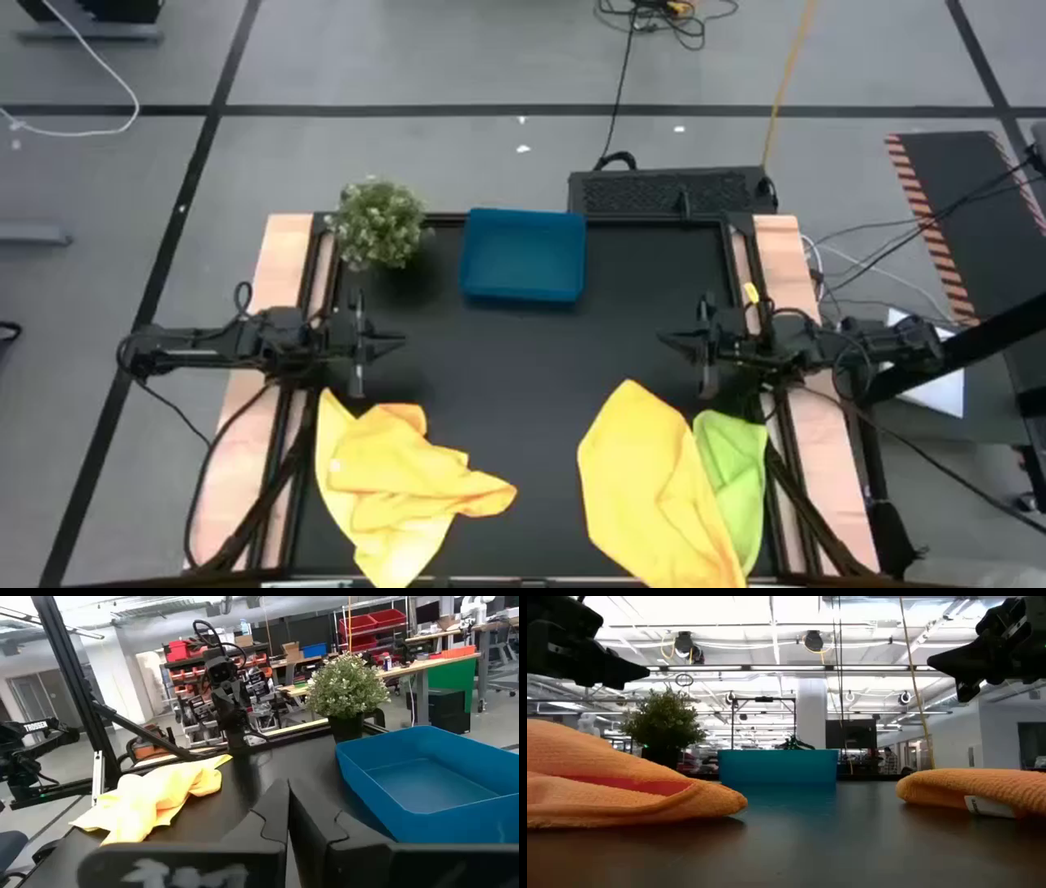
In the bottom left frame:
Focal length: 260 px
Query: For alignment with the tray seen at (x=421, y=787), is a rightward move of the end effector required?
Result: yes
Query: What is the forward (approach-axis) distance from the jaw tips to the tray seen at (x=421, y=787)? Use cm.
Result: 27.4
